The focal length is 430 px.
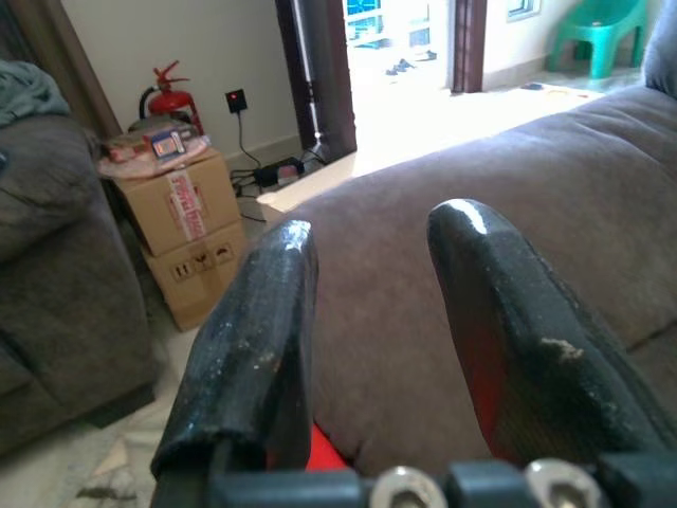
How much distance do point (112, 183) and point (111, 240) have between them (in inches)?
10.44

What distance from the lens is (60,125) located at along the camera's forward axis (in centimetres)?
84.7

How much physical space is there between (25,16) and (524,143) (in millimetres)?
1407

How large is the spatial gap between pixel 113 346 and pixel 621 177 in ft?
2.831

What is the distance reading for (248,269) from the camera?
72mm

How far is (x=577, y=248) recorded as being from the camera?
36.7 cm

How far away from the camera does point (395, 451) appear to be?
29.5cm

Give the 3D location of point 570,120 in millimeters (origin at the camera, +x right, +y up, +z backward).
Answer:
(283, 158, -513)

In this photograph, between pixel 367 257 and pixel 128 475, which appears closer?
pixel 367 257

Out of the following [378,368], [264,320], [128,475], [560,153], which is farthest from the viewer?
[128,475]

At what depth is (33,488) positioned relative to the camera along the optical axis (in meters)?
0.839

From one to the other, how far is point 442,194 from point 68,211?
1.909ft

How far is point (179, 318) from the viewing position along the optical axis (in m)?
1.084

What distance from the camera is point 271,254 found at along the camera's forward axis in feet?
0.243

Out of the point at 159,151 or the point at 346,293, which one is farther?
the point at 159,151

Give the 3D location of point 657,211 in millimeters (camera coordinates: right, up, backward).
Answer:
(313, 39, -413)

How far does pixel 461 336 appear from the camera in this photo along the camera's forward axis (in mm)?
85

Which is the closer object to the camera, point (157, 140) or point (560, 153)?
point (560, 153)

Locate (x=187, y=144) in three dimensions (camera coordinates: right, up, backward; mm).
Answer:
(-345, 246, -983)

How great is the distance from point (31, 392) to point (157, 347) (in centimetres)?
31.6

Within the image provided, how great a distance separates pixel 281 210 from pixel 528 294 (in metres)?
0.828

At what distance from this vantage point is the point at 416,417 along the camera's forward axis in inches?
11.59

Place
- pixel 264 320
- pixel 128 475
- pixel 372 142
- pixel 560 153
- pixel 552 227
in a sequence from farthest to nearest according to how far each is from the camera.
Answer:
pixel 372 142
pixel 128 475
pixel 560 153
pixel 552 227
pixel 264 320
